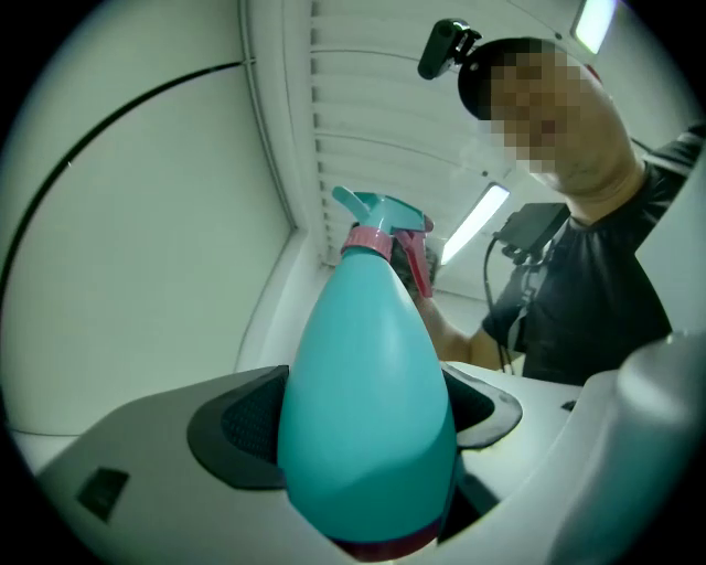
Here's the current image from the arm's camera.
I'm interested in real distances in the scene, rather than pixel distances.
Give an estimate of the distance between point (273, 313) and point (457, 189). About 2.28m.
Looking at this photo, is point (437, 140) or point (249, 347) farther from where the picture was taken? Point (249, 347).
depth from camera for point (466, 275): About 2.51m.
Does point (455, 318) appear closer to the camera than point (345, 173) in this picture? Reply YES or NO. NO.
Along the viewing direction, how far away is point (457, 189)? About 1.42m.
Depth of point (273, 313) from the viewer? About 1.59m.
